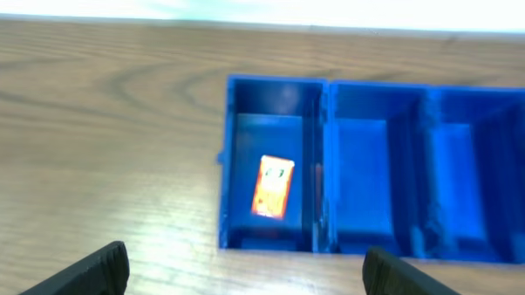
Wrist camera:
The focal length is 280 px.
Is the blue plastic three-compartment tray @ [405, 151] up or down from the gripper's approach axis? down
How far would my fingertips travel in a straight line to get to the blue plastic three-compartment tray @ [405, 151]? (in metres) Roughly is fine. 0.27
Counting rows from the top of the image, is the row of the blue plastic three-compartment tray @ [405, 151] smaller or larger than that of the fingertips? smaller
